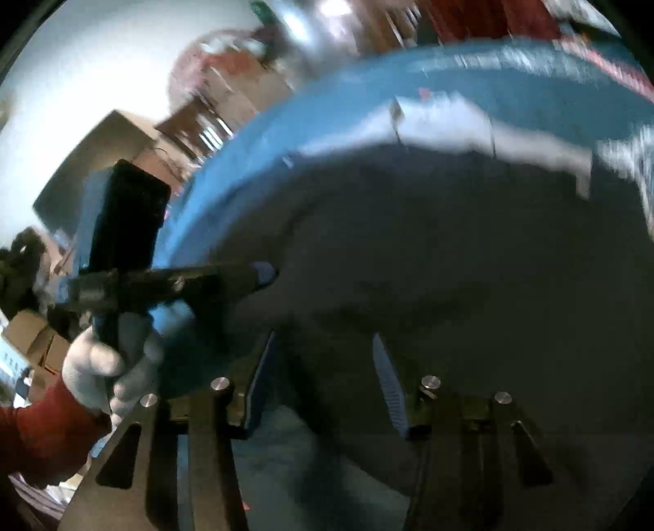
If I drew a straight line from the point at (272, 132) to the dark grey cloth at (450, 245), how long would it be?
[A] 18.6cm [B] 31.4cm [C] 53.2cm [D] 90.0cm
C
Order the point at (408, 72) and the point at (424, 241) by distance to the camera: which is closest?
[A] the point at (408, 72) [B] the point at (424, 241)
B
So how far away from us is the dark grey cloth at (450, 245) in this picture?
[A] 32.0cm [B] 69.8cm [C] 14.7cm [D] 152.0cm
C
